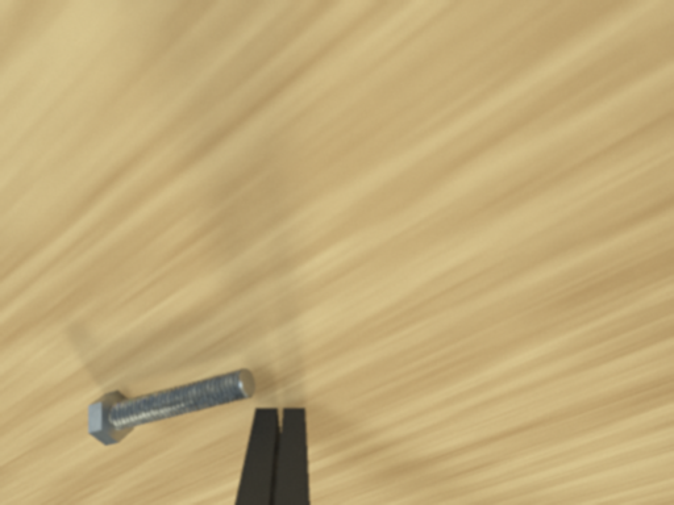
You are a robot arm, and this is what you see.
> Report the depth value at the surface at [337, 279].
approximately 3.4 in
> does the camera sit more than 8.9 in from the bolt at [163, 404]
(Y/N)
N
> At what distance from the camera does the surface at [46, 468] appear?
approximately 5.2 in
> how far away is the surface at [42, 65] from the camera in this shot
approximately 2.5 in
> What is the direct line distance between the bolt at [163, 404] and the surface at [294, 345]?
approximately 1.1 in
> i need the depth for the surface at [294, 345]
approximately 3.9 in
